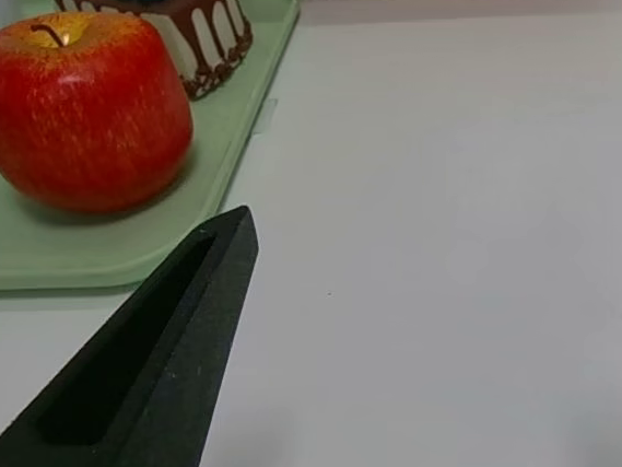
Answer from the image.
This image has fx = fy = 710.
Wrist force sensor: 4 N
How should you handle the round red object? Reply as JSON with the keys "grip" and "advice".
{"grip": "gentle", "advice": "Open the jaws wide, close them around its sides and lift slowly so it doesn't roll away."}
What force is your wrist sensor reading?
My wrist force sensor is reading 4 N.
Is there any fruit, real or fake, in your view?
Yes, there is.
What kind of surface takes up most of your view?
It is a plain, smooth white surface, like a tabletop.
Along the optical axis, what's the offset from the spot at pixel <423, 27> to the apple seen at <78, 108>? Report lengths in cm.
-14.2 centimetres
